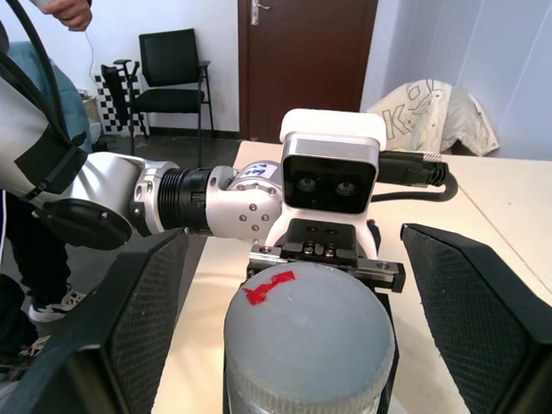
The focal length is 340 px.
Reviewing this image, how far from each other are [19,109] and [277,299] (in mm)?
236

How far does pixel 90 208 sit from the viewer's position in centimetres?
25.1

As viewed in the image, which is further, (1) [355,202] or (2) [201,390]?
(2) [201,390]

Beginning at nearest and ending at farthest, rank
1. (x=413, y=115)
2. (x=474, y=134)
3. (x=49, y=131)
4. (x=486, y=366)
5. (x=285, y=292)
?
(x=486, y=366), (x=285, y=292), (x=49, y=131), (x=474, y=134), (x=413, y=115)

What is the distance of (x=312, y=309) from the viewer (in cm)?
9.0

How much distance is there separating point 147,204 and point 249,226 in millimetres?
79

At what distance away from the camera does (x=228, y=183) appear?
0.267 meters

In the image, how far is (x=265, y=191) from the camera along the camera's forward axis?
0.246 metres

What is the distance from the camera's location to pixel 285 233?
0.183 meters

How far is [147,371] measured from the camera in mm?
69

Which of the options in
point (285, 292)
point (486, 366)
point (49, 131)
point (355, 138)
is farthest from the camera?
point (49, 131)

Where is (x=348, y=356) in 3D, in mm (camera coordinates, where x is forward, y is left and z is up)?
(80, -18, -36)

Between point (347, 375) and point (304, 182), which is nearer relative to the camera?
point (347, 375)

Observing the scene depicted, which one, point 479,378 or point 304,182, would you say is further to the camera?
point 304,182

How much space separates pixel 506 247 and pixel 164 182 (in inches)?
16.98

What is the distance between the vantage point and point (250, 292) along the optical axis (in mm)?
96

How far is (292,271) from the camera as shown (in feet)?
0.333

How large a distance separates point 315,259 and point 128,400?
0.332 feet

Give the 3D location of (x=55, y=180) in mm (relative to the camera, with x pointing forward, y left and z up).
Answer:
(245, 157, 17)

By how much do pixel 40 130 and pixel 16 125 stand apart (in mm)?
15

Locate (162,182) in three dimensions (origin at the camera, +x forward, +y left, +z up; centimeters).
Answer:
(26.5, 8.6, 1.7)

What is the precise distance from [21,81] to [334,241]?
233 mm

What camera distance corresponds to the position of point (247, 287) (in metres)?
0.098
